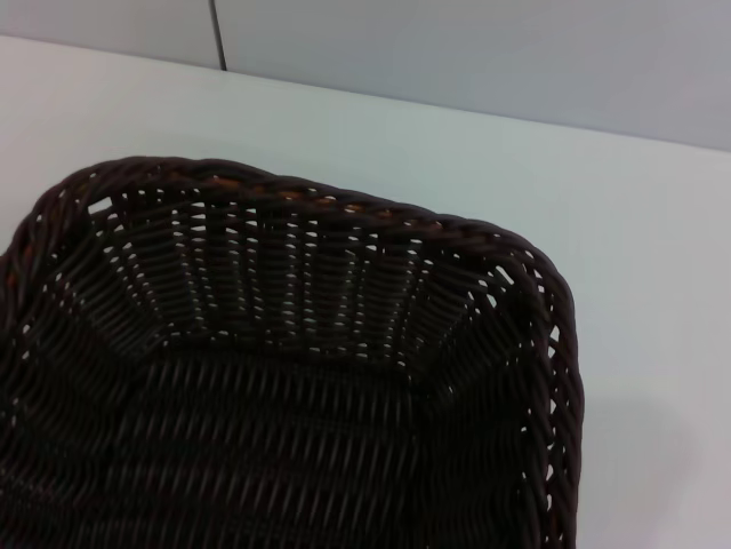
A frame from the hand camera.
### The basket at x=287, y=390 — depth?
About 12.6 in.

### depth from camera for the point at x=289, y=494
About 11.5 in.

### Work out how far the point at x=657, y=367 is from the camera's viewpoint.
About 13.7 in.

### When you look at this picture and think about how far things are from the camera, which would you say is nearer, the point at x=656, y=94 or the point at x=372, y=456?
The point at x=372, y=456.

